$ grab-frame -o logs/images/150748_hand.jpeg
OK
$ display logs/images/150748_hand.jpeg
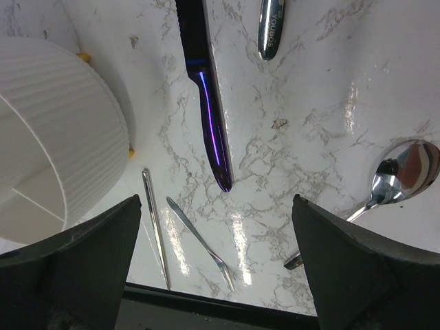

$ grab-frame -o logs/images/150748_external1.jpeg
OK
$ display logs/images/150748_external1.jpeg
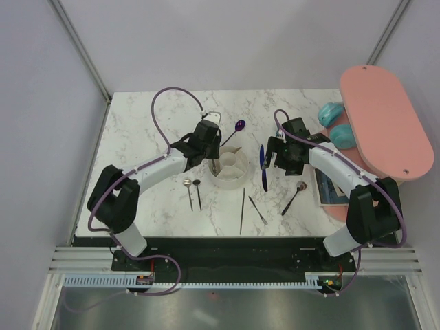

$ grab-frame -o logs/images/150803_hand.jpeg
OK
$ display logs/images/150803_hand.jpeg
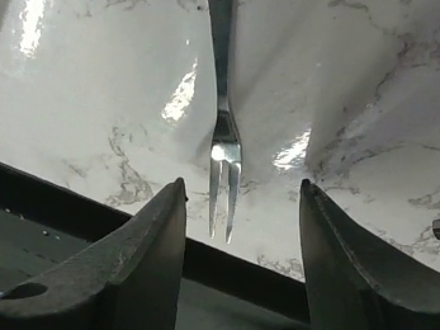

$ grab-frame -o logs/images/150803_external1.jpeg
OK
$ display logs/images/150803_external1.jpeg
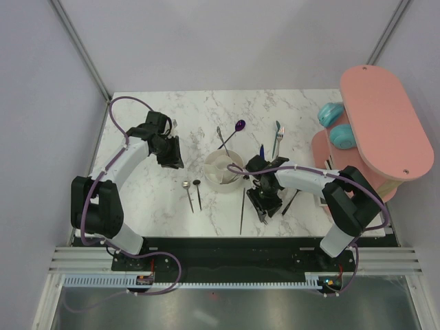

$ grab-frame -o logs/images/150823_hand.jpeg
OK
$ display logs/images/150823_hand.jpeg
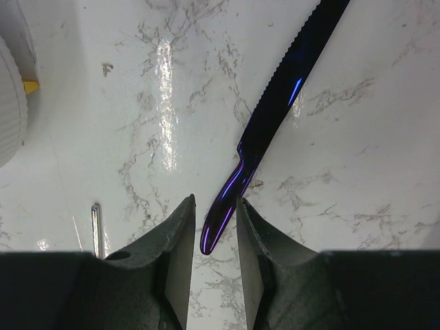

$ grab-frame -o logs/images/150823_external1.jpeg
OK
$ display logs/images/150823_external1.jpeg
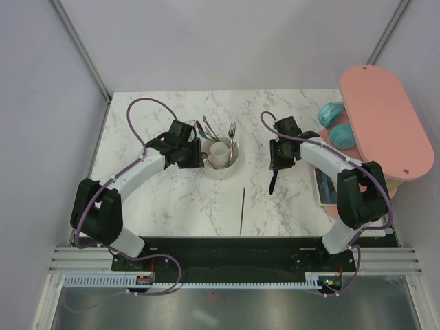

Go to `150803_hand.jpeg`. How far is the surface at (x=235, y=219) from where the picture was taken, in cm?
18
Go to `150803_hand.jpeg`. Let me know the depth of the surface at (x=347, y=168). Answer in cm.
14
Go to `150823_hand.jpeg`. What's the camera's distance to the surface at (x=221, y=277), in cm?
25
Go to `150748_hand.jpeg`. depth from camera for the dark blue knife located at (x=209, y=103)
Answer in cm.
21
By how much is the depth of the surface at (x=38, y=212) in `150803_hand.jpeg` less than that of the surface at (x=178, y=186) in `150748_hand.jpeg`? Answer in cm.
4
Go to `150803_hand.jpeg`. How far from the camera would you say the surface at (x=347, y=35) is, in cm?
10
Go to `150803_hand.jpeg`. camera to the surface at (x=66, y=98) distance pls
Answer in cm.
14
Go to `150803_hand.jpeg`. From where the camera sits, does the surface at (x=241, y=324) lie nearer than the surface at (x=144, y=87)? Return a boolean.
false
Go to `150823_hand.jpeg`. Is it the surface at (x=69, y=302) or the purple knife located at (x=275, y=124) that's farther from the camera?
purple knife located at (x=275, y=124)
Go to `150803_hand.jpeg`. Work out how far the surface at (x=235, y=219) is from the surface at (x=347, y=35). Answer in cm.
10
